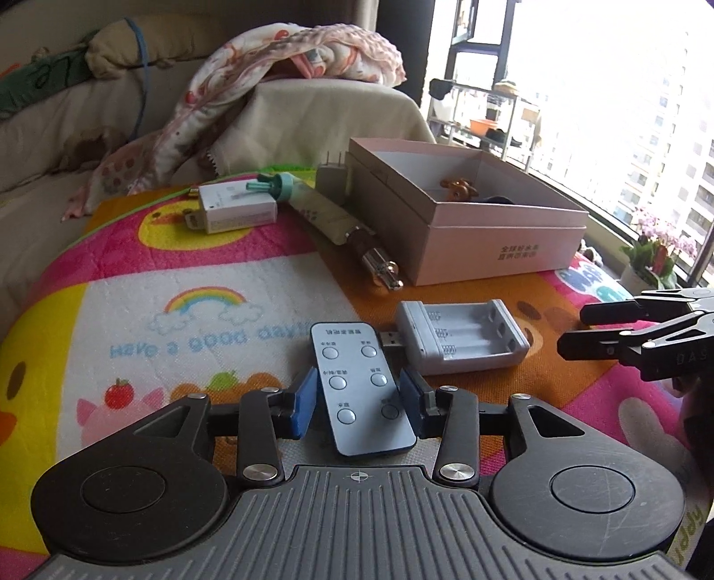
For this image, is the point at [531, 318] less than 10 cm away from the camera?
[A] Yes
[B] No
B
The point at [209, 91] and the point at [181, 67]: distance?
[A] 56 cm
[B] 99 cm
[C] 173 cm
A
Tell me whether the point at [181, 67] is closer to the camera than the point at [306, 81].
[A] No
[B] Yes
A
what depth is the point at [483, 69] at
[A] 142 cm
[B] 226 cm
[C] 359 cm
B
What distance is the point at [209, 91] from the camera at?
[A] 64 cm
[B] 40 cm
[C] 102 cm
B
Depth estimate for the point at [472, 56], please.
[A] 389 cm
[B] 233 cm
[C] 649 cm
B
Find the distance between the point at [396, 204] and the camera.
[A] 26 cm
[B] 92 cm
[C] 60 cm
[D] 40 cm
A
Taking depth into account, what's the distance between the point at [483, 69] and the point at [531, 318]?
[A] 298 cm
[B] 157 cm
A
